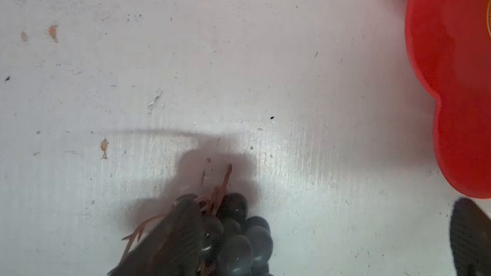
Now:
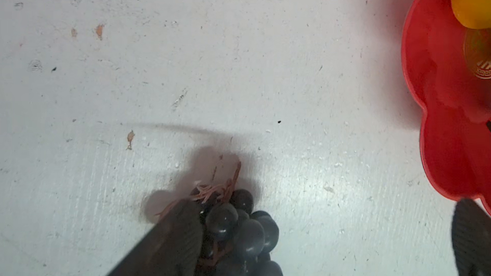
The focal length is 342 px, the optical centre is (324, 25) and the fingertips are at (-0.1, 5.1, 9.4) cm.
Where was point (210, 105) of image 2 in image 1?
[191, 105]
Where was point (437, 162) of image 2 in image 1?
[454, 154]
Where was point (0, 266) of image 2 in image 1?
out of view
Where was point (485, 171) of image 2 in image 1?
out of view
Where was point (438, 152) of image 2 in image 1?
[455, 142]
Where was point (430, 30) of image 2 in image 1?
[444, 1]
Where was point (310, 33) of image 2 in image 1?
[301, 15]
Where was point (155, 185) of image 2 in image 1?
[138, 194]
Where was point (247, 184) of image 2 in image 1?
[240, 186]
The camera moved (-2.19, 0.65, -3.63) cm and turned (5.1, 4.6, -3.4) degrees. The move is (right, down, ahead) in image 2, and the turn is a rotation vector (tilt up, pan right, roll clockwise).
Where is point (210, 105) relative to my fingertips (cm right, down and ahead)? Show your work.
Match in image 1: (191, 105)
Lens distortion: small
With the camera's turn undone = (191, 105) rotated by (-5.1, -4.6, 3.4) degrees = (149, 132)
Parallax in x = 149 − 210 = -61 px
Pixels from centre = 149 − 324 = -175 px
Depth = (focal length × move right − pixels from centre × move ahead) / parallax = (342 × (-2.19) − (-175) × (-3.63)) / (-61) = (-748.98 − 635.25) / (-61) = -1384.23 / (-61) = 22.7 cm
Right of the camera ≈ -7.5 cm
Down from the camera ≈ 4.9 cm
From the fingertips = (right, down, depth) − fingertips = (-7.5, 4.9, 22.7) − (-0.1, 5.1, 9.4) = (-7.4, -0.2, 13.3) cm
Between the fingers? no
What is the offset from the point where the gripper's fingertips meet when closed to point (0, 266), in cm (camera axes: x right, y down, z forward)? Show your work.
Match in image 1: out of view, so can't triangulate
Depth ≈ 19.0 cm
Right of the camera ≈ -18.0 cm
Down from the camera ≈ 12.5 cm
From the fingertips = (right, down, depth) − fingertips = (-18.0, 12.5, 19.0) − (-0.1, 5.1, 9.4) = (-17.9, 7.4, 9.6) cm
Between the fingers? no
